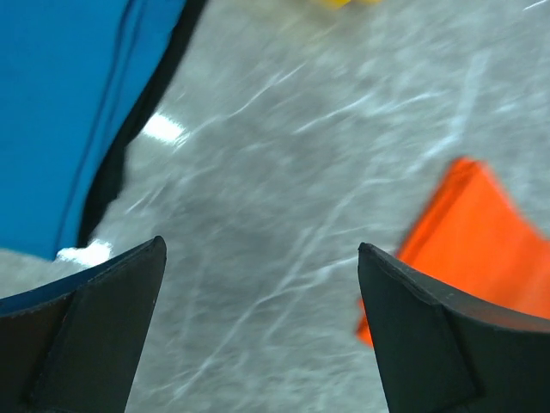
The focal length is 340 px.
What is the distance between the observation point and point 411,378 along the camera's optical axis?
0.300 feet

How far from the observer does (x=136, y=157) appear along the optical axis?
24.7cm

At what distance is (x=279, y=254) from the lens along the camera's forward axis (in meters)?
0.296

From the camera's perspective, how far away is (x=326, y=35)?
0.934 ft

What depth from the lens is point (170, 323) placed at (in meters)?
0.272

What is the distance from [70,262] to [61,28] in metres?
0.154

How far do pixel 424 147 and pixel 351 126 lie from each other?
0.282ft

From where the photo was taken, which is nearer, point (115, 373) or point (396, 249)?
point (115, 373)

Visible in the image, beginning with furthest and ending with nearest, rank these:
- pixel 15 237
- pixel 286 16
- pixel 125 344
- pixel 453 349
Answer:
pixel 286 16 > pixel 15 237 > pixel 125 344 > pixel 453 349

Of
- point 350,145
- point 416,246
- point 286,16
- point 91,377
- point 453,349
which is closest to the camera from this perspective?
point 453,349

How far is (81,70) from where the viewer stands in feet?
0.608

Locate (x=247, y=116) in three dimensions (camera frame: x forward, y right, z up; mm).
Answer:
(271, -22, 74)

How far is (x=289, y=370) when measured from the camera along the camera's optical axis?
1.033 feet

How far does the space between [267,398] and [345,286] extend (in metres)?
0.127

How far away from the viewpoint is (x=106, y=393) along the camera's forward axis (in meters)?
0.100

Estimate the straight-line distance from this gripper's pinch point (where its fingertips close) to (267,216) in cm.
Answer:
13.9

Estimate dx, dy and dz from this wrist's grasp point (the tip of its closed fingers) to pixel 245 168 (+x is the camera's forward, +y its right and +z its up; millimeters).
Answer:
(127, -17, 51)

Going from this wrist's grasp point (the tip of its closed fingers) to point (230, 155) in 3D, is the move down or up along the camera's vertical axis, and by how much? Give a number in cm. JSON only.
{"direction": "up", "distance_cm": 6.0}

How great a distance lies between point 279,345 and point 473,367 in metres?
0.265

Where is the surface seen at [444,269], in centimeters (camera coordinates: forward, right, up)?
(33.7, 17.2, -6.2)

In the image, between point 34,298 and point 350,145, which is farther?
point 350,145

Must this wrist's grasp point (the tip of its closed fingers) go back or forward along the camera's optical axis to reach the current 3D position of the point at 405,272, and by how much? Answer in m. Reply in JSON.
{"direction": "back", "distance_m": 0.042}

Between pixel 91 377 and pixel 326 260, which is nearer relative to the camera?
pixel 91 377

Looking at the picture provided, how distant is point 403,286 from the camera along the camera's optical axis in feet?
0.319

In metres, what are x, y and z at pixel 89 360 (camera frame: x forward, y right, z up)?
(0.091, -0.050, -0.042)

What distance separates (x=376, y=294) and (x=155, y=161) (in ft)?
0.634
